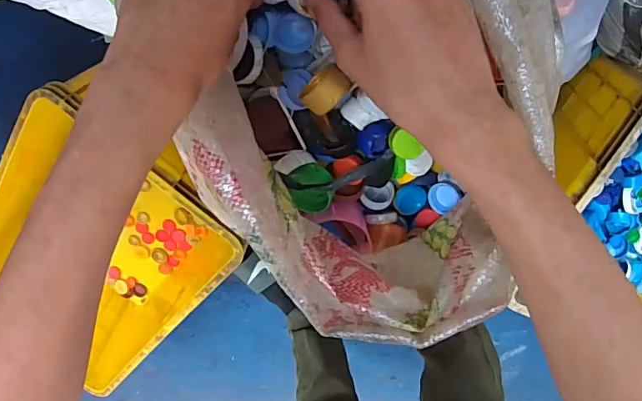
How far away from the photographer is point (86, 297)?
0.777 ft

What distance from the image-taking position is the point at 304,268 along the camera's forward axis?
0.35 metres

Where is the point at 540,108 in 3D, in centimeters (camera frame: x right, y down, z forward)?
(14.2, -6.2, 31.0)

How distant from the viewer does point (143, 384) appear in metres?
1.51

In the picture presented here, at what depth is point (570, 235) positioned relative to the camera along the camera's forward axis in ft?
0.85

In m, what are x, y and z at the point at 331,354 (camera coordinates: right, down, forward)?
(0.021, 0.301, 0.973)

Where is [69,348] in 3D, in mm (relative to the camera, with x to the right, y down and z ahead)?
(-128, 73, 229)

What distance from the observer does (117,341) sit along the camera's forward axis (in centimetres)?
117.2

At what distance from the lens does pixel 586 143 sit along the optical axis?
72.6 centimetres

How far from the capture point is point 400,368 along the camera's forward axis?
4.381 feet

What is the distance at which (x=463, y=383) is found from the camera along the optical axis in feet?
1.88

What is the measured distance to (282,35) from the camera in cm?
39.1
